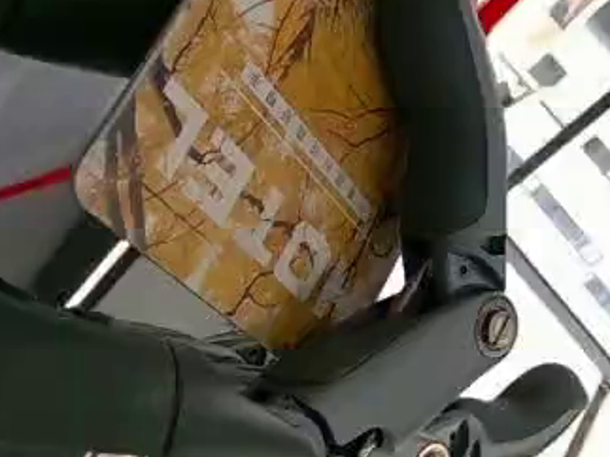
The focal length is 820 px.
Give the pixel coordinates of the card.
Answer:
[263, 119]

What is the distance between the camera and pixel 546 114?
418.3 cm

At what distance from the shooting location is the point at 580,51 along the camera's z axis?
4010mm

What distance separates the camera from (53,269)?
3.92 meters

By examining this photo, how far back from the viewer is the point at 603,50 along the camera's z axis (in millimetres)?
3943

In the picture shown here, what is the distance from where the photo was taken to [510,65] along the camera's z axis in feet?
13.87

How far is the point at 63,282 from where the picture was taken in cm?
388.6
